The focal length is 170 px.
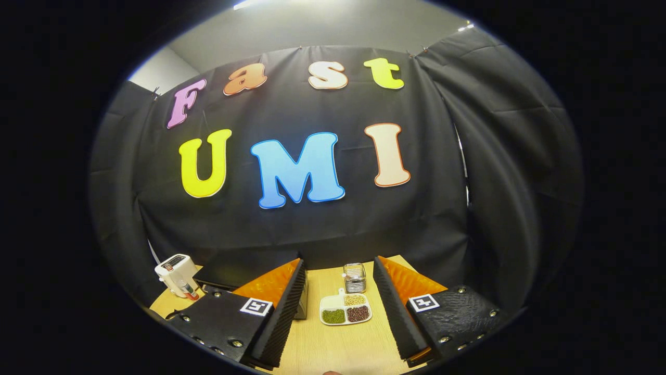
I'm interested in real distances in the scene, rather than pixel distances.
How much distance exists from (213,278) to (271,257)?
218 mm

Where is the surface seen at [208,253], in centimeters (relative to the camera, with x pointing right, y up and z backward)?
(-62.2, -35.1, -59.6)

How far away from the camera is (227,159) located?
0.59 m

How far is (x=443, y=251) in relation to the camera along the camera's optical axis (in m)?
0.69

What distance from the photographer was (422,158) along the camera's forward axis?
2.220 feet

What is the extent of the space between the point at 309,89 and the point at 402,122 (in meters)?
0.45

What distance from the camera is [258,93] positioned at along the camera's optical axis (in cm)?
58.4

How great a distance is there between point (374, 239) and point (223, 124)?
88.6 centimetres

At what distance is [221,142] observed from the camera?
574mm

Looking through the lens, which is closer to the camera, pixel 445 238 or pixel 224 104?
pixel 224 104

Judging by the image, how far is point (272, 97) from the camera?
23.47 inches

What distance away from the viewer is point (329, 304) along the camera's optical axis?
1.384 ft

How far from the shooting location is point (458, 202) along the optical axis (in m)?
0.67

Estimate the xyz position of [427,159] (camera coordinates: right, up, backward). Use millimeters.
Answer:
(430, 165, -675)

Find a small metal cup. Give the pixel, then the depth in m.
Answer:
(355, 277), 0.513 m

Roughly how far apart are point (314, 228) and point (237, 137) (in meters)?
0.54
